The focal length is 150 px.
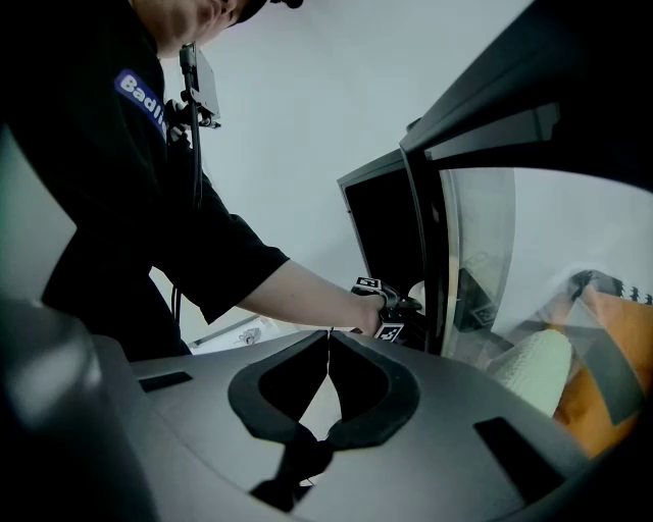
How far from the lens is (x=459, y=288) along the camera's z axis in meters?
0.160

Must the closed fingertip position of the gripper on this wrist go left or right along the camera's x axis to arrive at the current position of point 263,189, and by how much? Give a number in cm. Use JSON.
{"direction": "left", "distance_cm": 31.5}

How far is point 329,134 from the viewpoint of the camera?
67.1cm

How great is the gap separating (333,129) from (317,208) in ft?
1.416

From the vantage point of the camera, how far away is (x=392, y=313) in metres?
0.297

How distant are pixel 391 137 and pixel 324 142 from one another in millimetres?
383

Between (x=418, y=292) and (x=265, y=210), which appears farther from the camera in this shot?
(x=265, y=210)

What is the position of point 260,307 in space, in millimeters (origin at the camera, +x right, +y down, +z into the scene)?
(-107, 79, 223)

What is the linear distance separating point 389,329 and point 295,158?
803 mm

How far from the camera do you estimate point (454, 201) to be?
120 mm

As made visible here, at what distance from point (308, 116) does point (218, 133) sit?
1.518 ft

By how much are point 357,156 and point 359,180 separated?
0.536 m

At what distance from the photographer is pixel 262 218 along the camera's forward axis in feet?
2.398

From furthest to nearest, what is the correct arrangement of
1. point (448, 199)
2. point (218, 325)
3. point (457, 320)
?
point (218, 325), point (457, 320), point (448, 199)

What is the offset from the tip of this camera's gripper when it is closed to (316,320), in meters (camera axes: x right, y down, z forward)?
(-0.014, 0.056, 0.147)

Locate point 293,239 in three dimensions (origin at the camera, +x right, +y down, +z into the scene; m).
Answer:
(-0.190, -0.098, 0.800)

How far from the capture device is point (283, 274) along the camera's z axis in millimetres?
230

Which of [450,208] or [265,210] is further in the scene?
[265,210]

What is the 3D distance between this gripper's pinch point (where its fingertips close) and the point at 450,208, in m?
0.167

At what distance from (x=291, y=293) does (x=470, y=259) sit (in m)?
0.238

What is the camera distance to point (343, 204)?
2.634ft

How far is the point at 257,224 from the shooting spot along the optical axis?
2.405 feet

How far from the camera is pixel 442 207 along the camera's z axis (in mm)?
136

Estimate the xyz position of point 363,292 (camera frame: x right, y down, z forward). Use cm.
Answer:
(7.8, 7.8, 33.6)

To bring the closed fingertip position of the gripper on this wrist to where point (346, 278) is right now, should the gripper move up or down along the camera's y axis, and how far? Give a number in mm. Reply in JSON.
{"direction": "down", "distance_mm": 81}

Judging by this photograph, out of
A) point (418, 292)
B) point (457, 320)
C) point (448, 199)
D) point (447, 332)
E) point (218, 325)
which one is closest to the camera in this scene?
point (448, 199)
